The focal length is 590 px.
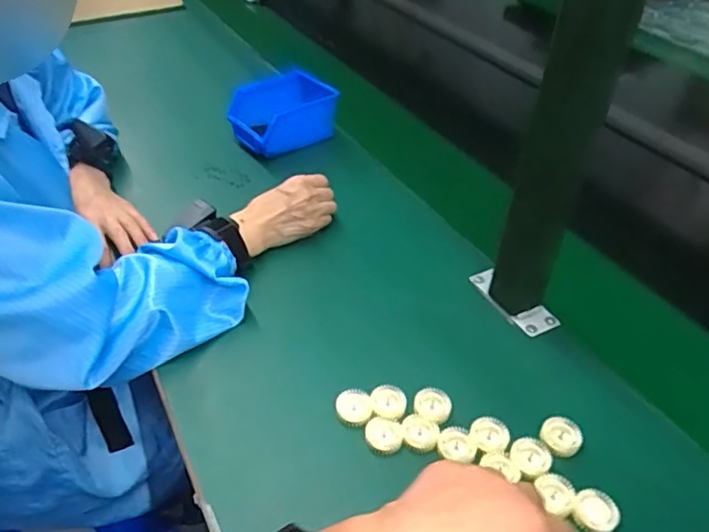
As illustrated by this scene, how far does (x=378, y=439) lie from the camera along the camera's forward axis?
49.6 cm

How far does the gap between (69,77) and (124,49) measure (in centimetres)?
37.1

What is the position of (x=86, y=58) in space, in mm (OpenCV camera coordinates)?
(-466, -361, 999)

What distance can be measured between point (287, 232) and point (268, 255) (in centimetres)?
3.4

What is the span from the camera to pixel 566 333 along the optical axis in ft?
1.995

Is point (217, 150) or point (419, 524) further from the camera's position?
point (217, 150)

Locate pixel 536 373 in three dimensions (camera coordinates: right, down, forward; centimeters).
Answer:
(17.2, 10.1, 56.4)

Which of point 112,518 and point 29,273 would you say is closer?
point 29,273

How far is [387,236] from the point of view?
70.5 centimetres

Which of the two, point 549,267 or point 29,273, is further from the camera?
point 549,267

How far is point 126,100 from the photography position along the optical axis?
3.543 ft

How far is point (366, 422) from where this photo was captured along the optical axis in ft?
1.667

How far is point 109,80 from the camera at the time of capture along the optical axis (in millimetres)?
1046

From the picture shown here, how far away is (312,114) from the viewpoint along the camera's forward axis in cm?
78.7

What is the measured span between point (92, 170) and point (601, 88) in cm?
56.0

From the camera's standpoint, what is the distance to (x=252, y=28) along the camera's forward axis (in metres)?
1.102

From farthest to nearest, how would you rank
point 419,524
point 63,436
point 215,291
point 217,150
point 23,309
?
point 217,150, point 63,436, point 215,291, point 23,309, point 419,524

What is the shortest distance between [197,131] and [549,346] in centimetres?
83.2

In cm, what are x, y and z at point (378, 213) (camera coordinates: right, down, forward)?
(3.1, -6.7, 73.9)

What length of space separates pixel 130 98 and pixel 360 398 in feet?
2.715

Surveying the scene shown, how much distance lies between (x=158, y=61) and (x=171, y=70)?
0.027 meters

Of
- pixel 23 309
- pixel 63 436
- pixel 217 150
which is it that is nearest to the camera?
pixel 23 309

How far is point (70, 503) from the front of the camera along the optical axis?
0.663 meters
